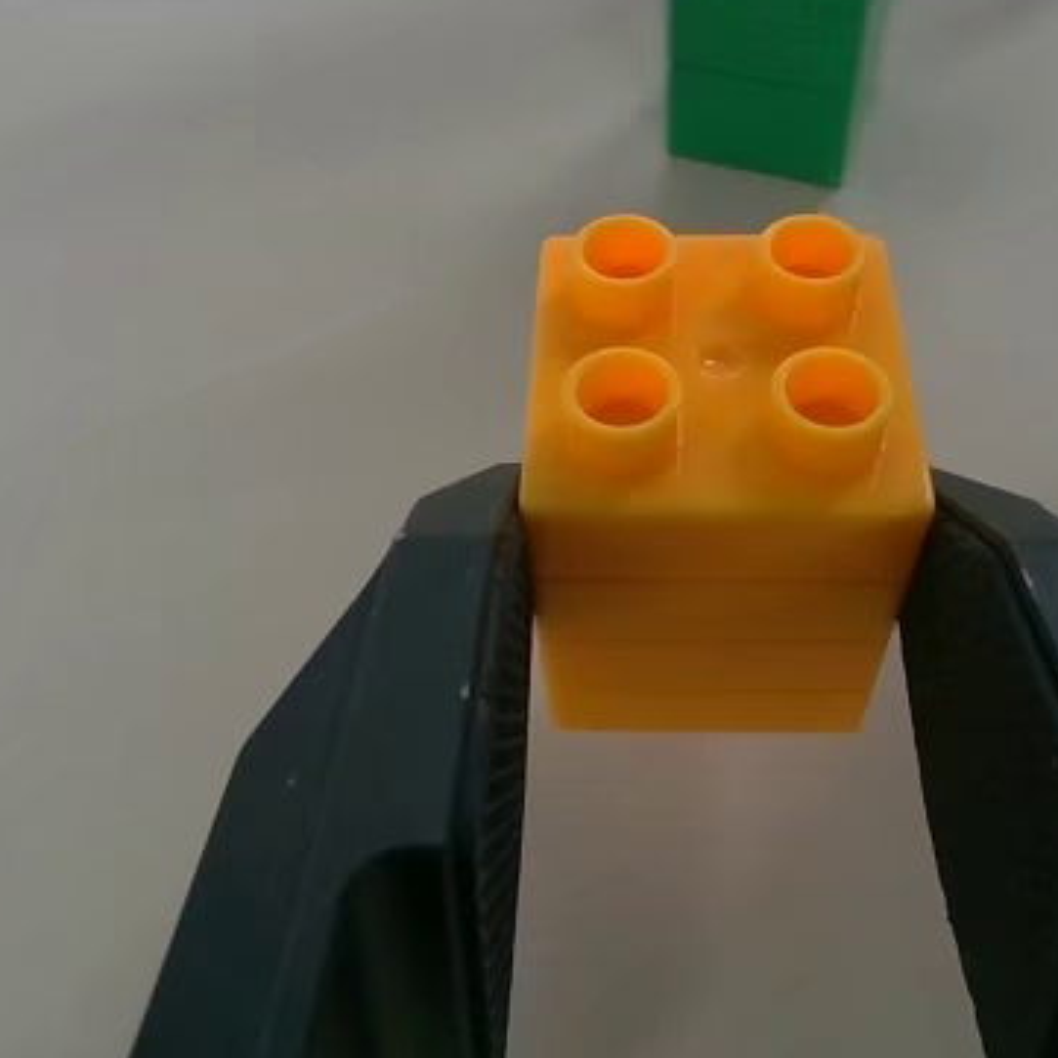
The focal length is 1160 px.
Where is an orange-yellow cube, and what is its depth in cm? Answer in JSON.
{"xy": [719, 473], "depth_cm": 9.1}
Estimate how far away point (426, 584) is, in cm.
7.7
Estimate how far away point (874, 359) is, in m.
0.10
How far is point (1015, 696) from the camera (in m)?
0.07
